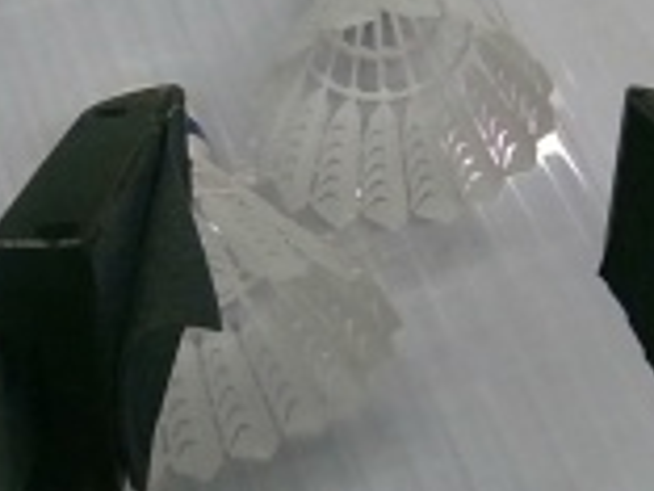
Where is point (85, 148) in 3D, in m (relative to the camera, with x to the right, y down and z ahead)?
(-0.025, -0.010, 0.096)

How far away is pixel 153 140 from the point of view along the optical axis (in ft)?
0.326

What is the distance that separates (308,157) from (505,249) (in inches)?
2.03

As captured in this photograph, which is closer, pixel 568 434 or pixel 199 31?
pixel 568 434

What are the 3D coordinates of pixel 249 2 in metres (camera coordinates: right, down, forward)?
(-0.020, -0.064, 0.237)

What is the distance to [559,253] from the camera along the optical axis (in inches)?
8.53

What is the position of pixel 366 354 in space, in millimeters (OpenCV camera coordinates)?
(9, 24, 201)

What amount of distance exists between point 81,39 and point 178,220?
0.462 ft

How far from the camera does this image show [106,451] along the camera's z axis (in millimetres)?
84

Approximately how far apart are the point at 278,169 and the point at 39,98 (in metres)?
0.060

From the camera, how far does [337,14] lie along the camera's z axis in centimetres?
20.5

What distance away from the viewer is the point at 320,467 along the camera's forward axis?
0.193 meters

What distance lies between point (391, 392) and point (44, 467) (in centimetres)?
12.3

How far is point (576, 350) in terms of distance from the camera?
208 millimetres

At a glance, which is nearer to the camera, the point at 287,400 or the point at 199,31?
the point at 287,400

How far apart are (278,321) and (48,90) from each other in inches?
3.23

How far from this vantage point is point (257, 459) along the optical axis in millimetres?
192

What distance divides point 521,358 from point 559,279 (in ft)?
0.073

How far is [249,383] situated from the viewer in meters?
0.196

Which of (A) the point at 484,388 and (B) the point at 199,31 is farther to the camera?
(B) the point at 199,31

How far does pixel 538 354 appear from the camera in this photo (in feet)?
0.678
